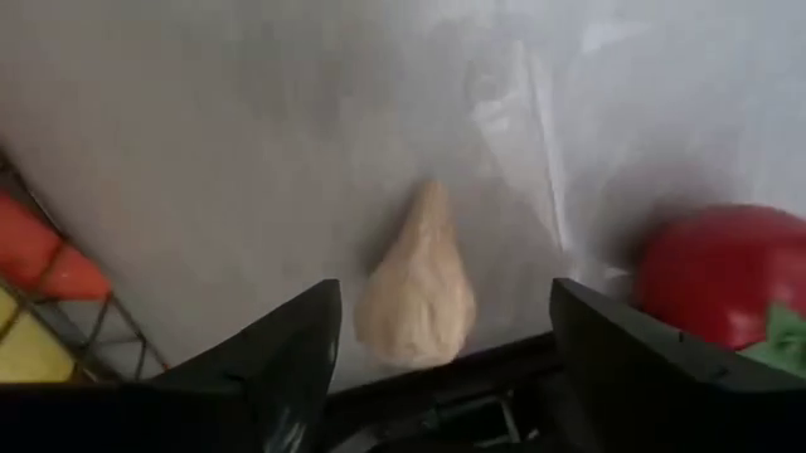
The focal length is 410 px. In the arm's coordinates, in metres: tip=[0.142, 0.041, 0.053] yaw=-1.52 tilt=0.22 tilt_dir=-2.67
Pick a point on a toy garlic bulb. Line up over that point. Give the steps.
Toy garlic bulb: pixel (416, 292)
Spot straight below the gripper: (426, 207)
Error right in the picture ≈ -0.006 m
Error up in the picture ≈ -0.023 m
Picture right, in the arm's axes = (cos(yaw), sin(yaw)) = (cos(-1.52), sin(-1.52)) = (0.051, -0.999)
Picture up, in the arm's axes = (-sin(yaw), cos(yaw)) = (0.999, 0.051)
Move = error right × picture right + error up × picture up = -0.006 × (0.051, -0.999) + (-0.023) × (0.999, 0.051) = (-0.023, 0.005) m
Goal = tip + move = (0.142, 0.041) + (-0.023, 0.005) = (0.119, 0.046) m
Length of the move = √((-0.023)² + 0.005²) = 0.024 m
Lined up before the move (within 0.02 m)? 0.024 ≥ 0.02, so no
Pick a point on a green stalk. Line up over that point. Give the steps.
Green stalk: pixel (786, 342)
Spot straight below the gripper: (426, 207)
Error right in the picture ≈ 0.118 m
Error up in the picture ≈ -0.033 m
Picture right, in the arm's axes = (cos(yaw), sin(yaw)) = (cos(-1.52), sin(-1.52)) = (0.051, -0.999)
Picture up, in the arm's axes = (-sin(yaw), cos(yaw)) = (0.999, 0.051)
Move = error right × picture right + error up × picture up = 0.118 × (0.051, -0.999) + (-0.033) × (0.999, 0.051) = (-0.027, -0.120) m
Goal = tip + move = (0.142, 0.041) + (-0.027, -0.120) = (0.115, -0.079) m
Length of the move = √((-0.027)² + (-0.120)²) = 0.123 m
Lined up before the move (within 0.02 m)? 0.123 ≥ 0.02, so no
